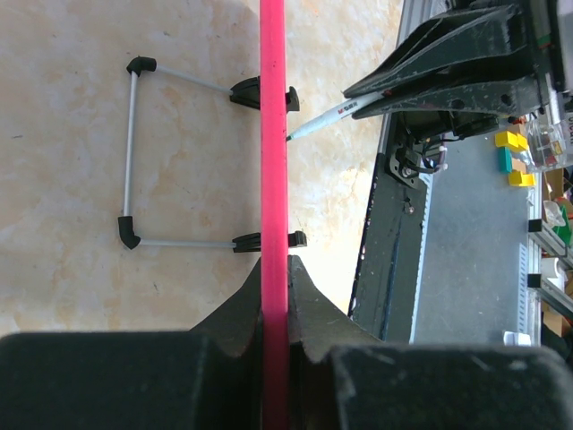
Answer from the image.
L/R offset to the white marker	52 mm to the right
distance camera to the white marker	287 mm
